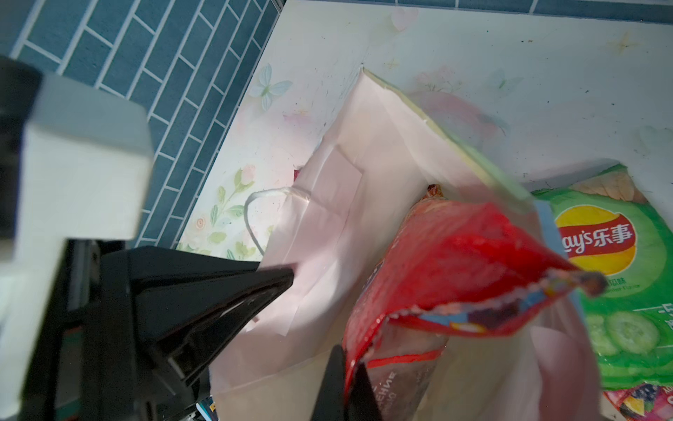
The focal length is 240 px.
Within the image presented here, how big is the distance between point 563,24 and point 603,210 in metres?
0.298

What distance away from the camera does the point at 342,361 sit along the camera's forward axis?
0.080 metres

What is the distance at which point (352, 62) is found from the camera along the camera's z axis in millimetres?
505

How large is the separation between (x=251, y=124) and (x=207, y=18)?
0.677 ft

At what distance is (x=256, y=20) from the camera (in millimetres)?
605

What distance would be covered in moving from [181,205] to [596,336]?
0.772 metres

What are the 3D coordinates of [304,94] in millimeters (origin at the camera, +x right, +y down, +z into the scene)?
(-71, -238, 534)

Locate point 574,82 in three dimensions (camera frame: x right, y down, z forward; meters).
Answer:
(0.356, -0.178, 0.353)

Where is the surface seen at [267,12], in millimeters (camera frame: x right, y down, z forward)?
(-176, -471, 621)

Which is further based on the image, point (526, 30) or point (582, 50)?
point (526, 30)

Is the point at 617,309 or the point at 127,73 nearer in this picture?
the point at 617,309

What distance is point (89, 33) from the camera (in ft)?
1.255

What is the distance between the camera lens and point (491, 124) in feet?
1.249

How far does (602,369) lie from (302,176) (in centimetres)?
34.8

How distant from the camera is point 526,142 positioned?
358mm

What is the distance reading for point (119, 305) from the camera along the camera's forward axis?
89 mm

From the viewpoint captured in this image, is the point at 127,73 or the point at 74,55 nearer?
the point at 74,55

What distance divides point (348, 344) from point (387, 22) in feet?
1.921

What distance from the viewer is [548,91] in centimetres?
36.2

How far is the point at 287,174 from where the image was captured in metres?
0.505

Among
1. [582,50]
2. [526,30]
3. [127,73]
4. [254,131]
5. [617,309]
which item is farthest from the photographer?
[254,131]

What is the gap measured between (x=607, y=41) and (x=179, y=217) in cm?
88.3

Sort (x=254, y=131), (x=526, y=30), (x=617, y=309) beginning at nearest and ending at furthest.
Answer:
(x=617, y=309) < (x=526, y=30) < (x=254, y=131)
